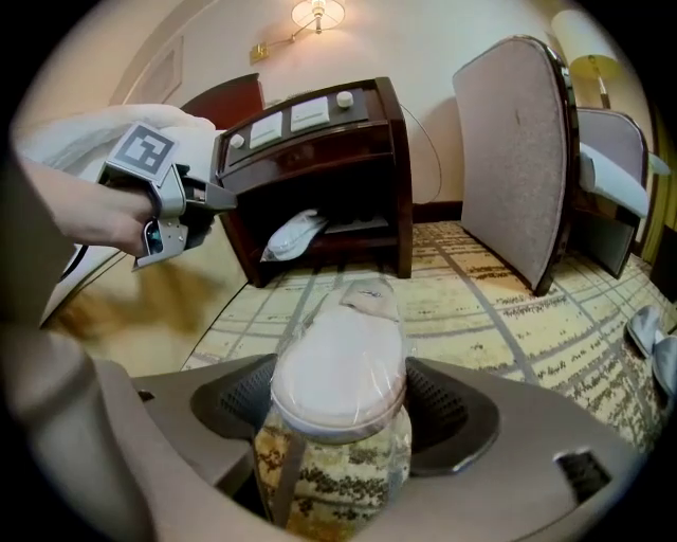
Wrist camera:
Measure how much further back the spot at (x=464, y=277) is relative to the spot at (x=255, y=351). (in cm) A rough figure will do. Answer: 7 cm
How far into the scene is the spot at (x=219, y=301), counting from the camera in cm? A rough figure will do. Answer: 41 cm
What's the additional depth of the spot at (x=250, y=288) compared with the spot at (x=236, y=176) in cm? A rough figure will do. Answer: 19 cm
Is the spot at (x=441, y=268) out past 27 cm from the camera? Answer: yep
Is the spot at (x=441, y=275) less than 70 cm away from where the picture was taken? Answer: yep
